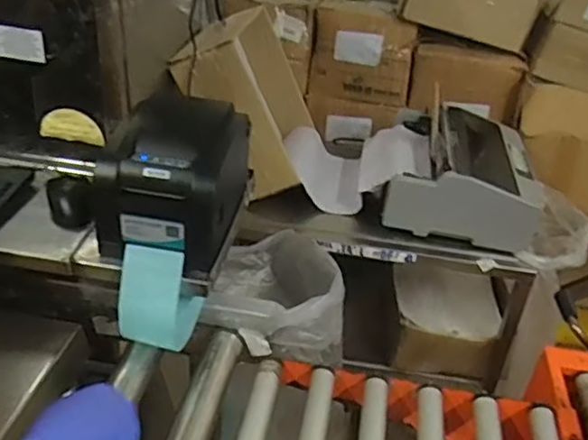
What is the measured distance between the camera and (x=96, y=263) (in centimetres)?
79.7

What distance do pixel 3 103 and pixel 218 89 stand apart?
331mm

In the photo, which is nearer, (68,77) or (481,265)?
(68,77)

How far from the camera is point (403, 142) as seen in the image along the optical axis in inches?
47.50

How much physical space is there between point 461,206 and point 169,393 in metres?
0.577

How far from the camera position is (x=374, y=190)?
113.8cm

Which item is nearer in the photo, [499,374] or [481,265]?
[481,265]

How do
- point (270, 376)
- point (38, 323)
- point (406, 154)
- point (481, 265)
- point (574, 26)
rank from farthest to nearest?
point (574, 26), point (406, 154), point (481, 265), point (38, 323), point (270, 376)

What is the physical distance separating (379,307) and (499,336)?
25.5 cm

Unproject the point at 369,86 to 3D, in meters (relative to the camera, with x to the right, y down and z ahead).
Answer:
(0.179, -0.316, 1.456)

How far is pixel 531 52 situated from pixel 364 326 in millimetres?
716

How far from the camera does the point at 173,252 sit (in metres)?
0.765

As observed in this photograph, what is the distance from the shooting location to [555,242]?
1244 mm

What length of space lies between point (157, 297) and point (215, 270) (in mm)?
80

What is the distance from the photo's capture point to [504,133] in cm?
126.5

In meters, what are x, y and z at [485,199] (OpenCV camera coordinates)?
(0.325, -0.034, 1.045)

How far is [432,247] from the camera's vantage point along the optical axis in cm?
109.7

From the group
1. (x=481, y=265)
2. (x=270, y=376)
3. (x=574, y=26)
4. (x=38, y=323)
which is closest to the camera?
(x=270, y=376)

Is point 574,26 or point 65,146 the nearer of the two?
point 65,146

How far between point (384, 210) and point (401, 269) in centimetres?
19.7

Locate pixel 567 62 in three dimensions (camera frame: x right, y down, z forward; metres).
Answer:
(0.597, -0.344, 1.338)

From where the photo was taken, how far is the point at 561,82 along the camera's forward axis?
1356mm

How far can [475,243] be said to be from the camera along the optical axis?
1080 mm
